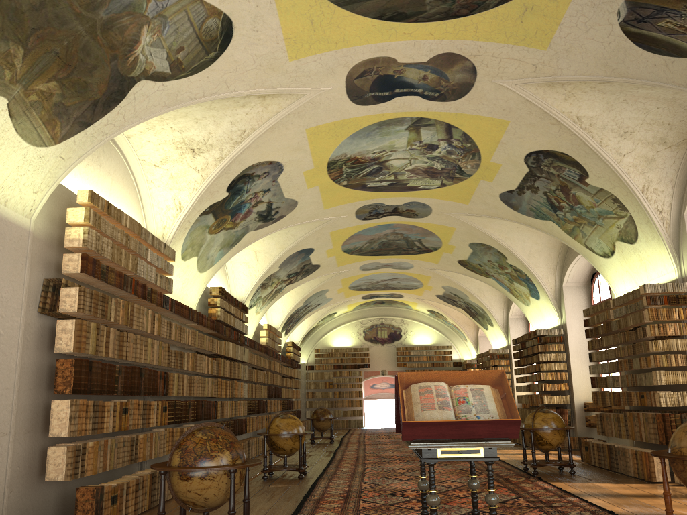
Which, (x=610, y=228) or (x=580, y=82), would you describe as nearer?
(x=580, y=82)

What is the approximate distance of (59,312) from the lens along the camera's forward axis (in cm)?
843

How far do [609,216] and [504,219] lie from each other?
4.09m

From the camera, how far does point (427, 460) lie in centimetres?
644

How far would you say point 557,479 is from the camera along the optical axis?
1216 centimetres

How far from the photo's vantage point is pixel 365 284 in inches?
1198

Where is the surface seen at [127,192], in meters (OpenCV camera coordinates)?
(-4.27, -1.53, 11.75)

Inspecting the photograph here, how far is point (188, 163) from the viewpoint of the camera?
1208 cm

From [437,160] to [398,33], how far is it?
17.7 ft

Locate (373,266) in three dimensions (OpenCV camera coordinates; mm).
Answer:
(1331, -127, 26513)

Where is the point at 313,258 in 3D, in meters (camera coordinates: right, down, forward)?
(-1.12, -0.41, 22.37)

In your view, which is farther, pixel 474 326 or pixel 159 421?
pixel 474 326

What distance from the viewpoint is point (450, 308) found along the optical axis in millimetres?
34437

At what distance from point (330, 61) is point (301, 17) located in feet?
4.52

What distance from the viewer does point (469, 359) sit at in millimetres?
37037

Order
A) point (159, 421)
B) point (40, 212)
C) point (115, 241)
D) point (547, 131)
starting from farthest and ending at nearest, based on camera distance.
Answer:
point (547, 131)
point (159, 421)
point (115, 241)
point (40, 212)

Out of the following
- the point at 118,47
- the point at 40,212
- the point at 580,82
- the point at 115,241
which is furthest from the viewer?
the point at 580,82

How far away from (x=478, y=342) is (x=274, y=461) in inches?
818

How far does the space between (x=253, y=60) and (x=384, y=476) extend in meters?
8.91

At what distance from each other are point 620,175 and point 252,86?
7.57 m

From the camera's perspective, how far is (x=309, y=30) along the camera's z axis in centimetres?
925

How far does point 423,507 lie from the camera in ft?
24.6

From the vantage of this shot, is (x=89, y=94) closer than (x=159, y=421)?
Yes
